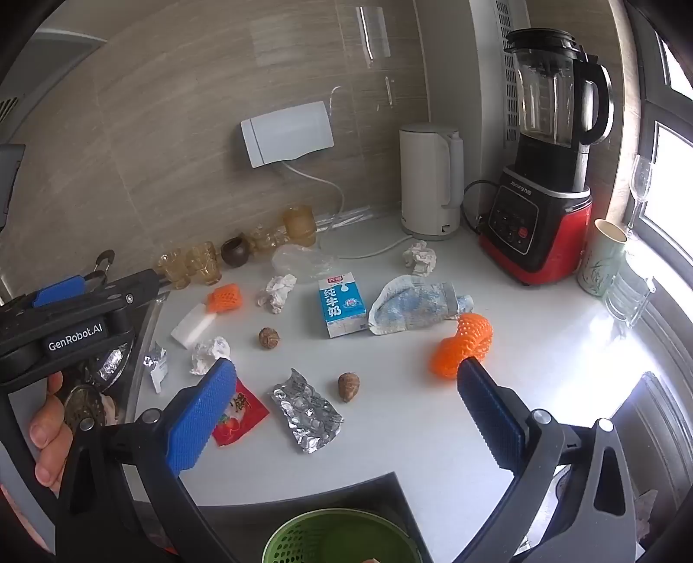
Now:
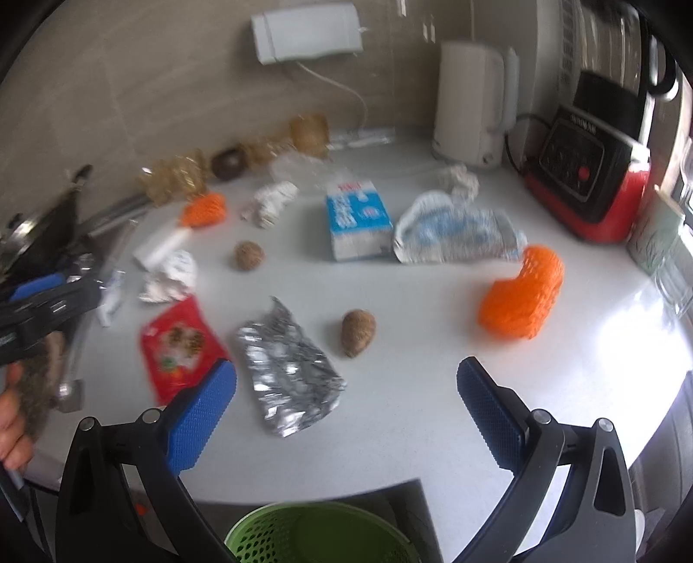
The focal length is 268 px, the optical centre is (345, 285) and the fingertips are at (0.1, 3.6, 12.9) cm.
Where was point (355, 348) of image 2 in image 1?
[347, 397]
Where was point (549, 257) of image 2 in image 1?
[477, 319]
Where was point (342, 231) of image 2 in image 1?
[332, 319]
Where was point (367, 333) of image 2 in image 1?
[353, 387]
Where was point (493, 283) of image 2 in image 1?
[441, 342]
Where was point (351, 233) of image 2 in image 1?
[338, 319]
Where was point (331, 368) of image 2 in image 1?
[333, 410]
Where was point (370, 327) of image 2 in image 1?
[355, 383]
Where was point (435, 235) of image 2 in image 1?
[399, 311]
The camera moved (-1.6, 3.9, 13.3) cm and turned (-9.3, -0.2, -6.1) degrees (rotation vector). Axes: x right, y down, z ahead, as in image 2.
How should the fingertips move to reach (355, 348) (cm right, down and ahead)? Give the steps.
Match in image 1: (347, 397)
Lens distortion: small
With the camera's turn undone = (347, 397) rotated by (9.3, 0.2, 6.1) degrees = (339, 348)
Shift in x = 339 - 355 = -16 px
Pixels from centre = 339 - 345 = -6 px
Depth = (focal length * move right - pixels from centre * move ahead) / shift = (268 * (-1.6) - (-6) * 13.3) / (-16) = (-428.8 - (-79.8)) / (-16) = -349 / (-16) = 21.8 cm
Right of the camera = (x - centre x) * depth / focal length = (355 - 345) * 21.8 / 268 = 0.8 cm
Down from the camera = (y - centre y) * depth / focal length = (348 - 285) * 21.8 / 268 = 5.1 cm
Offset = (right, down, depth) - fingertips = (0.8, 5.1, 21.8) - (0.1, 3.6, 12.9) = (0.7, 1.5, 8.9) cm
Is that point where the fingertips would close? no
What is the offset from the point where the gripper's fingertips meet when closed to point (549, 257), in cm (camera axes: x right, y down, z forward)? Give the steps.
Match in image 1: (477, 319)
Lens distortion: too large to triangulate
Estimated depth ~ 18.8 cm
Right of the camera ~ 18.4 cm
Down from the camera ~ -2.6 cm
Offset = (right, down, depth) - fingertips = (18.4, -2.6, 18.8) - (0.1, 3.6, 12.9) = (18.3, -6.2, 5.9) cm
Is that point where the fingertips would close? no
